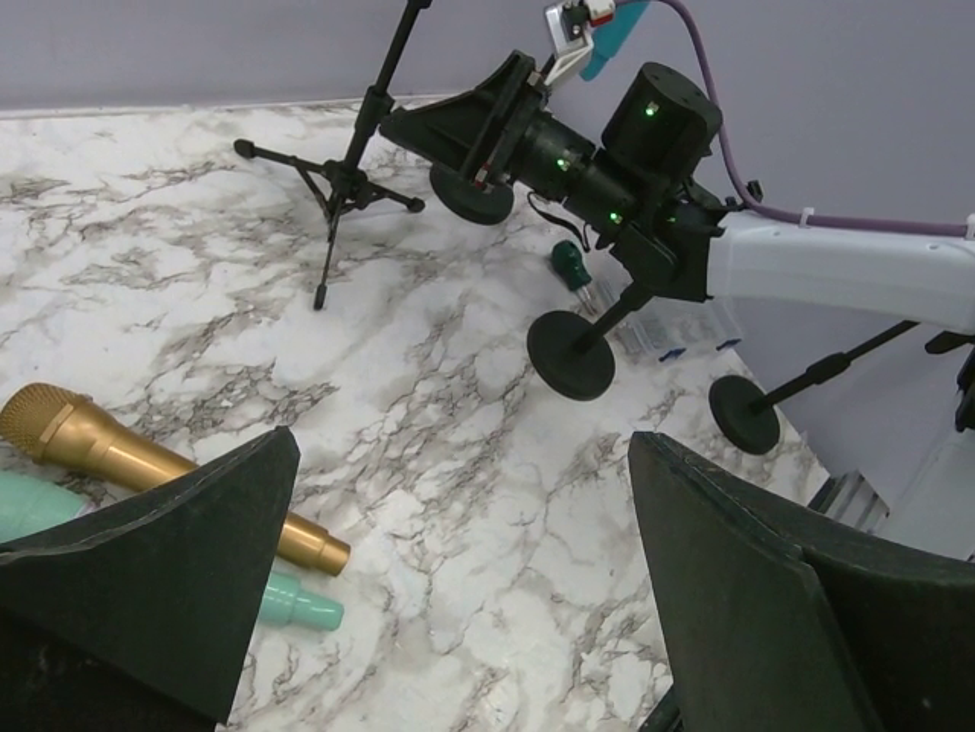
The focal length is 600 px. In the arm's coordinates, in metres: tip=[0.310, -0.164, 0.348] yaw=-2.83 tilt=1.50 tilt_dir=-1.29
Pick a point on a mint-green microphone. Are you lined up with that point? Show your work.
Mint-green microphone: at (35, 504)
Where the gripper would land if lowered vertically: (256, 662)
Offset right in the picture ≈ -0.144 m
Offset up in the picture ≈ 0.064 m
Picture right, in the arm's axes = (cos(yaw), sin(yaw)) = (cos(-2.83), sin(-2.83)) = (-0.952, -0.307)
Picture up, in the arm's axes = (-sin(yaw), cos(yaw)) = (0.307, -0.952)
Move = offset right * picture right + offset up * picture up = -0.144 * (-0.952, -0.307) + 0.064 * (0.307, -0.952) = (0.157, -0.017) m
Target = tip + move = (0.310, -0.164) + (0.157, -0.017) = (0.467, -0.181) m
Distance to move = sqrt(0.157^2 + (-0.017)^2) = 0.158 m
Lined up (within 0.02 m)? 0.158 >= 0.02, so no
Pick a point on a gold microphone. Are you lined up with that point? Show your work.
Gold microphone: at (52, 423)
Where the gripper would land if lowered vertically: (256, 662)
Offset right in the picture ≈ -0.154 m
Offset up in the picture ≈ 0.113 m
Picture right, in the arm's axes = (cos(yaw), sin(yaw)) = (cos(-2.83), sin(-2.83)) = (-0.952, -0.307)
Picture up, in the arm's axes = (-sin(yaw), cos(yaw)) = (0.307, -0.952)
Move = offset right * picture right + offset up * picture up = -0.154 * (-0.952, -0.307) + 0.113 * (0.307, -0.952) = (0.181, -0.060) m
Target = tip + move = (0.310, -0.164) + (0.181, -0.060) = (0.491, -0.224) m
Distance to move = sqrt(0.181^2 + (-0.060)^2) = 0.191 m
Lined up (within 0.02 m)? 0.191 >= 0.02, so no
